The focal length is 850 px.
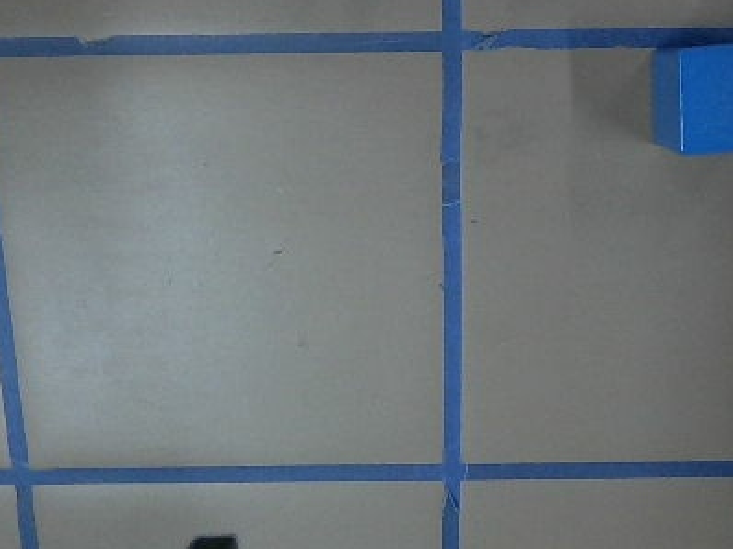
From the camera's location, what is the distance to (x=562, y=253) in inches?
17.94

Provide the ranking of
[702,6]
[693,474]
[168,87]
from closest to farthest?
[702,6]
[168,87]
[693,474]

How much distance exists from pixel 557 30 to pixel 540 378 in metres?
0.190

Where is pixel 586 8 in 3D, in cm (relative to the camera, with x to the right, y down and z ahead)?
(11.2, -13.6, 42.2)

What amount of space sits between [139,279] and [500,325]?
0.199 m

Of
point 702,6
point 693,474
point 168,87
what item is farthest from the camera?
point 693,474

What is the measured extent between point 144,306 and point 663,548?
32.9cm

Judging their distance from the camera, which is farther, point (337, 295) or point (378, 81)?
point (337, 295)

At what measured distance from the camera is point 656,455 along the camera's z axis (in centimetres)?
48.1

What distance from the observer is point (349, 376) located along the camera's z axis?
483mm

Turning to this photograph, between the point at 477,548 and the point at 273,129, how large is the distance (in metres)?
0.268

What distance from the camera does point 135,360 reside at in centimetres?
49.0

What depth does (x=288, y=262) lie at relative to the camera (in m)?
0.469

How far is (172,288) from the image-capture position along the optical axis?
477mm

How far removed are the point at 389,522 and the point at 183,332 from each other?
16.2 centimetres

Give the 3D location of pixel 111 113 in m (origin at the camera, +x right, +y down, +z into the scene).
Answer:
(-0.133, -0.085, 0.455)

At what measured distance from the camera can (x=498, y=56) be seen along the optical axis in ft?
1.417

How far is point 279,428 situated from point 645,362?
210 mm

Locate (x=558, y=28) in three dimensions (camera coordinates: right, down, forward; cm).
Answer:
(9.9, -12.6, 42.6)

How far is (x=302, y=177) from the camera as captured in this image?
45.6cm

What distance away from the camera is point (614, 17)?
422 mm

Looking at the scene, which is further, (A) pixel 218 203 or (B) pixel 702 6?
(A) pixel 218 203

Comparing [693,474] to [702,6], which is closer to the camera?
[702,6]
